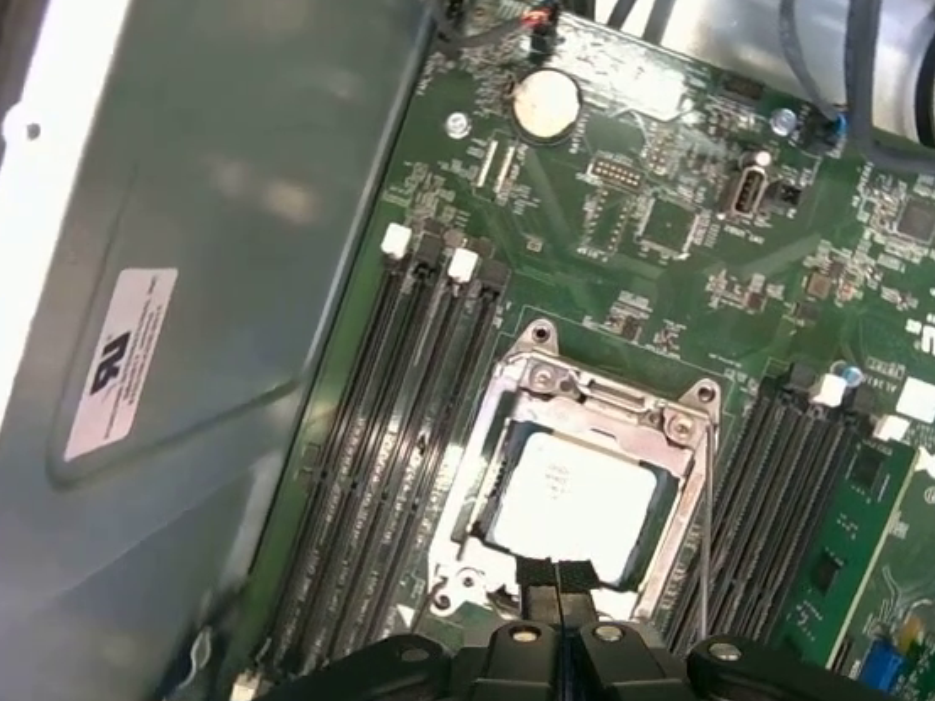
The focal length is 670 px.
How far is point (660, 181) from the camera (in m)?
0.211
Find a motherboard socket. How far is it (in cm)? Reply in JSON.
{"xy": [606, 391], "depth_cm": 21.0}
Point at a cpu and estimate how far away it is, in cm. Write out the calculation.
Location: (567, 502)
Opposite edges: (506, 484), (639, 532)
Size in pixels = √((639 - 506)² + (532 - 484)²) = 141 px
Actual size ≈ 4.5 cm
Depth = focal length × actual size / size in pixels = 670 × 4.5 / 141 = 21.4 cm
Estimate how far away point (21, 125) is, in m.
0.062
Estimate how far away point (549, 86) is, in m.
0.203
